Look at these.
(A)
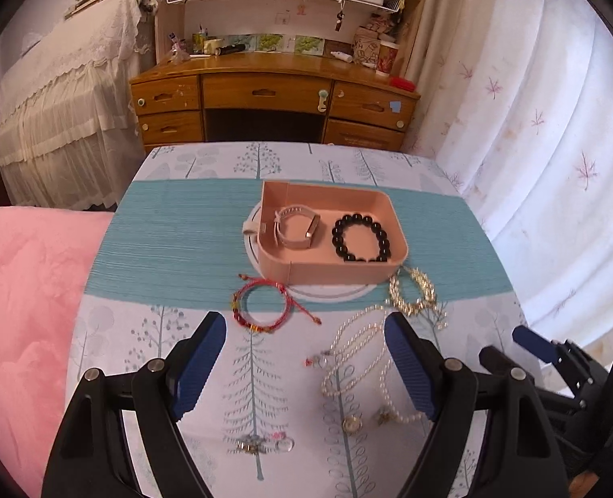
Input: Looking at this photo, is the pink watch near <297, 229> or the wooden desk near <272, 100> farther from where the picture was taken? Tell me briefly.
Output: Looks like the wooden desk.
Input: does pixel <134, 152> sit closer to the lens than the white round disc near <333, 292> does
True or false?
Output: False
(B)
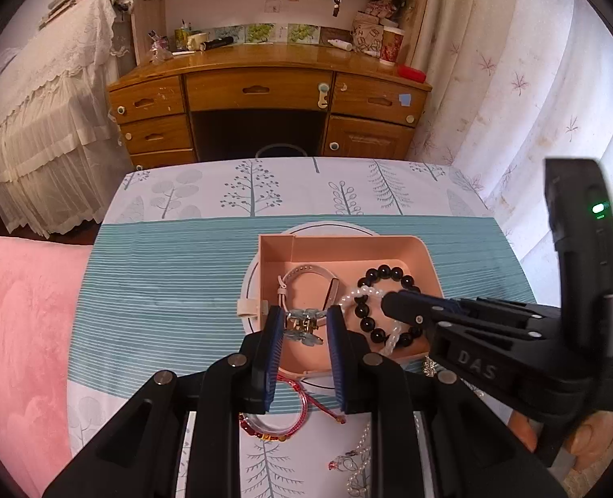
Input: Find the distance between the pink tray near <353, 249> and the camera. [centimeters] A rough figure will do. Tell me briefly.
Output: Close to 26 cm.
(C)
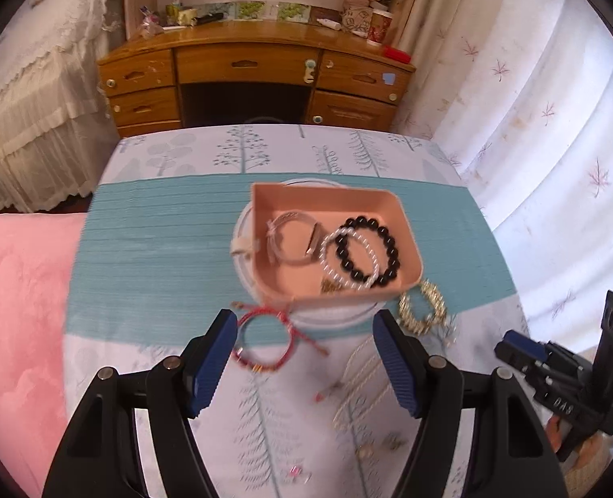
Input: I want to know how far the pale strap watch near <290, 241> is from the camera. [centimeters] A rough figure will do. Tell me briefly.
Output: It's roughly 29 cm from the lens.
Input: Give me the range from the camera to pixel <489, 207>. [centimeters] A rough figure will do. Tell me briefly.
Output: Somewhere near 49 cm.
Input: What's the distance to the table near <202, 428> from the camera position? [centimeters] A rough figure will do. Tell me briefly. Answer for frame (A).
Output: Depth: 17 cm.
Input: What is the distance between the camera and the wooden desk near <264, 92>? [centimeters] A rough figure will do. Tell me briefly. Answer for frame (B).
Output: It's roughly 69 cm from the lens.
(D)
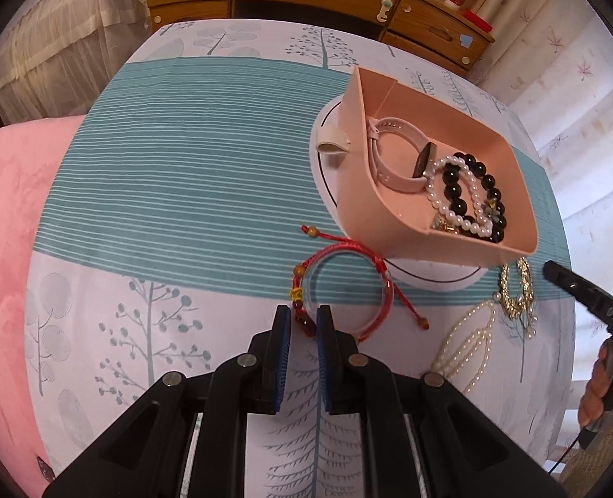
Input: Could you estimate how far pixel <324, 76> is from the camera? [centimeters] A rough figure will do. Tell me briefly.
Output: It's roughly 20 cm from the lens.
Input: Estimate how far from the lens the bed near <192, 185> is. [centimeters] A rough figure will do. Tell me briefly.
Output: 15 cm.
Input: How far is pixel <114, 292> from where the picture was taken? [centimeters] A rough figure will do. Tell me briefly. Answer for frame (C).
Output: Close to 22 cm.
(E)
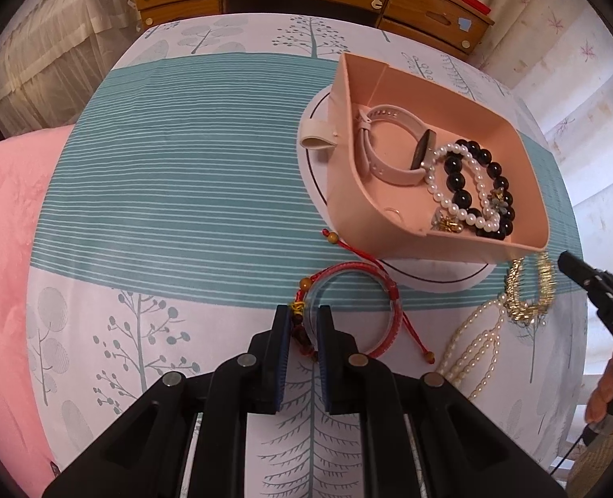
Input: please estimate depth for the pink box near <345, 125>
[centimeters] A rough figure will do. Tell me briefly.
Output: Roughly 11 cm from the viewpoint.
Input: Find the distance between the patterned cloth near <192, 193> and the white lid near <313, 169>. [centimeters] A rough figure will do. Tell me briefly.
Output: It comes to 8 cm.
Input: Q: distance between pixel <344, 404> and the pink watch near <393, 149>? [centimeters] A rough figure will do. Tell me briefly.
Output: I get 17 cm.
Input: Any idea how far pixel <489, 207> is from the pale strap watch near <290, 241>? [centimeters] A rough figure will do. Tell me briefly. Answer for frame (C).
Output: approx 53 cm
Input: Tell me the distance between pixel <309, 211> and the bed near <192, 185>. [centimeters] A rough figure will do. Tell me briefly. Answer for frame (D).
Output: Just about 8 cm.
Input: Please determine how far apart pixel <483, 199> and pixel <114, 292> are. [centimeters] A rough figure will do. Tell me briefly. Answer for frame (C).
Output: Close to 76 cm.
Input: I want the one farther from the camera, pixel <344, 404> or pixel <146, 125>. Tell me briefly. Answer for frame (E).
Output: It would be pixel <146, 125>.
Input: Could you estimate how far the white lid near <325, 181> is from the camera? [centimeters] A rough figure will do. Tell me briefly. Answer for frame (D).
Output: Around 17 cm.
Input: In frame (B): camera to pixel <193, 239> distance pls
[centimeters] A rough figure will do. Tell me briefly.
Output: Around 28 cm.
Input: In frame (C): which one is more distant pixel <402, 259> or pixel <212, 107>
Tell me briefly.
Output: Pixel <212, 107> is the farther one.
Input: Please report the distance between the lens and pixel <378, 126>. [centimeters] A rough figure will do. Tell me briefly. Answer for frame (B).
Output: I'd estimate 79 cm.
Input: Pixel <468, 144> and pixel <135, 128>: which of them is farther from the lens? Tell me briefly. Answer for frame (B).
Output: My answer is pixel <135, 128>.
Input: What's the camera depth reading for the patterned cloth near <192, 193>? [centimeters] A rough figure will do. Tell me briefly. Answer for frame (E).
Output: Roughly 14 cm.
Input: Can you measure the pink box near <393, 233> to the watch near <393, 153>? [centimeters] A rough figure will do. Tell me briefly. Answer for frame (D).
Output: Straight line: 10 cm.
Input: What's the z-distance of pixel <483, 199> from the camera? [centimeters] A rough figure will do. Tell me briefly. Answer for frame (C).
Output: About 51 cm from the camera.
